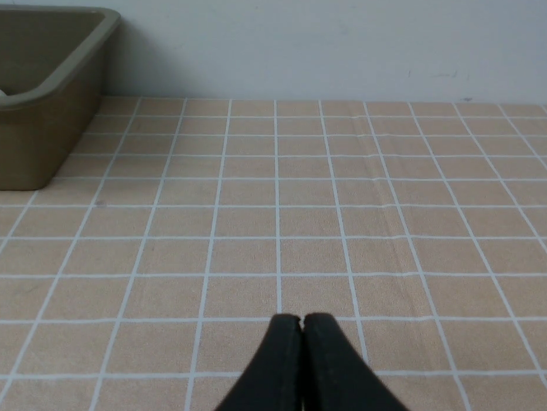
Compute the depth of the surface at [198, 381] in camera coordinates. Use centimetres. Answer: 28.4cm
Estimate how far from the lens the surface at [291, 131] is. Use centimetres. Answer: 52.0cm
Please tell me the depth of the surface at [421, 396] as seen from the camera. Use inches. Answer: 10.9in
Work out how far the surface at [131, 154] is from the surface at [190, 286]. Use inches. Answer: 7.2in
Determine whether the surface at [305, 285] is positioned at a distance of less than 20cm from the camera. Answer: no
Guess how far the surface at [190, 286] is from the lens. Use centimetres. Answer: 34.2cm
